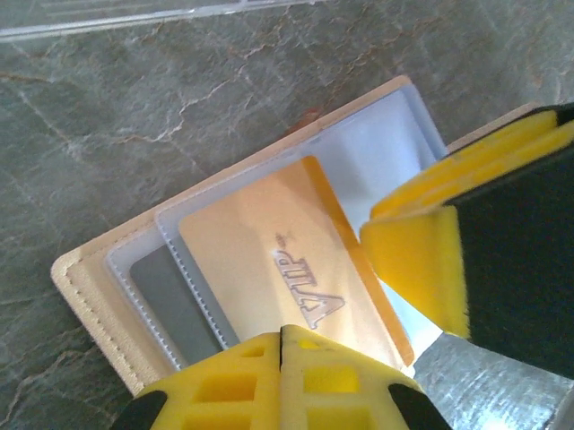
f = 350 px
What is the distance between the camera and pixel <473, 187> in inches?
about 3.2 in
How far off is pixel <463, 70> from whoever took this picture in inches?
about 7.7 in
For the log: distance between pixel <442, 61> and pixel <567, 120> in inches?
about 4.2 in
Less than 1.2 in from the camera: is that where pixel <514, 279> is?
no
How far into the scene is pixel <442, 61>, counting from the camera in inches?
about 7.4 in
